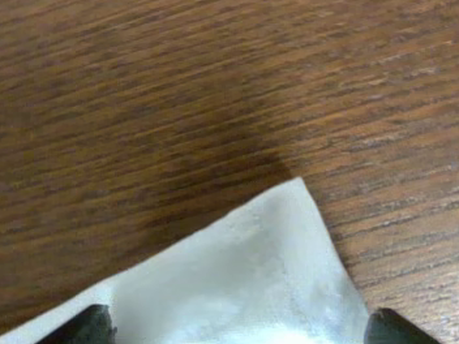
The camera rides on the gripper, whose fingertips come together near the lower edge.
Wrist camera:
Straight-line distance, gripper fingertips to the white cloth at <237, 310>?
A. 20 millimetres
B. 10 millimetres
Answer: B
